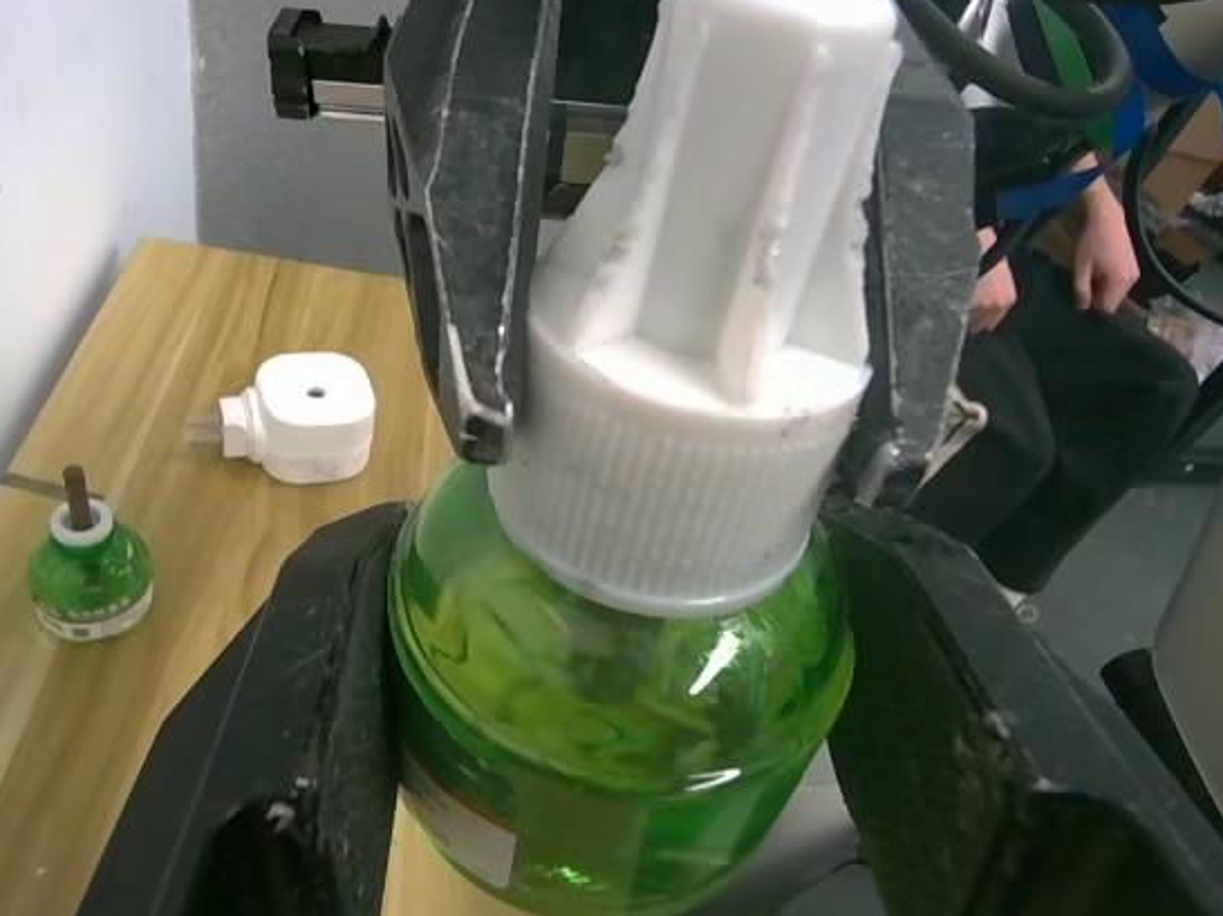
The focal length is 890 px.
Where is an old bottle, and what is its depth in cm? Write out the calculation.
Pixel: (86, 574)
Edges: (43, 543), (154, 585)
Size in pixels = sqrt((154 - 43)^2 + (585 - 543)^2) = 119 px
True size: about 4.2 cm
Depth = focal length * true size / size in pixels = 890 * 4.2 / 119 = 31.4 cm
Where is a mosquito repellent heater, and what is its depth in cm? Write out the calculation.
Pixel: (301, 415)
Edges: (220, 418), (375, 418)
Size in pixels = 375 - 220 = 155 px
True size: about 7.0 cm
Depth = focal length * true size / size in pixels = 890 * 7.0 / 155 = 40.2 cm
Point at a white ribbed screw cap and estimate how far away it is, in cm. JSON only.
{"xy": [711, 341], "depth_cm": 5.8}
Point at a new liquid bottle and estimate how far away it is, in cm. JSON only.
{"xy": [621, 699], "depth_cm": 6.6}
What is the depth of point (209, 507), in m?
0.40
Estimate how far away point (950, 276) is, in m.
0.07
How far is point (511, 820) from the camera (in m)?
0.07
